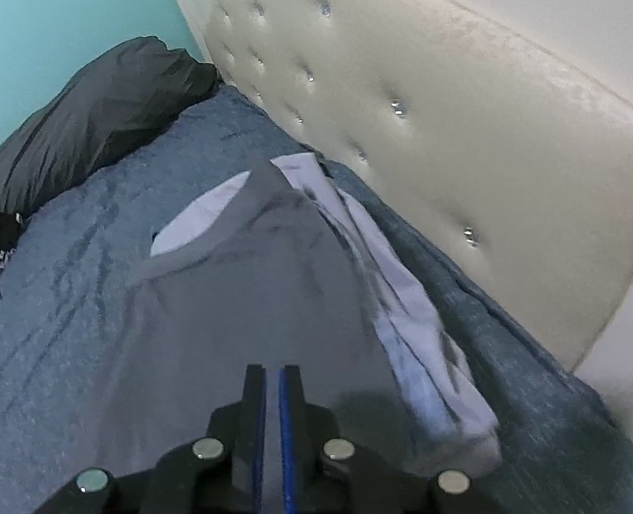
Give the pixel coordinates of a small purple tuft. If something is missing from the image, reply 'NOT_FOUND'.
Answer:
NOT_FOUND
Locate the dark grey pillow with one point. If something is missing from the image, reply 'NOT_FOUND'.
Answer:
(x=104, y=122)
